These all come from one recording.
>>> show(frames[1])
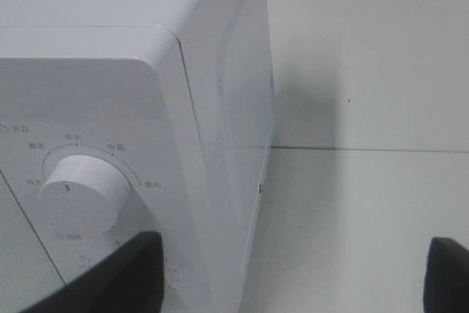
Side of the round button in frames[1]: left.
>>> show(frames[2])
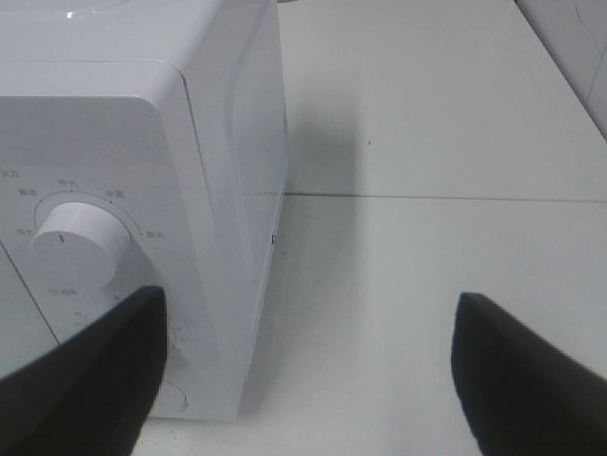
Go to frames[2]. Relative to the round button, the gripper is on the right.
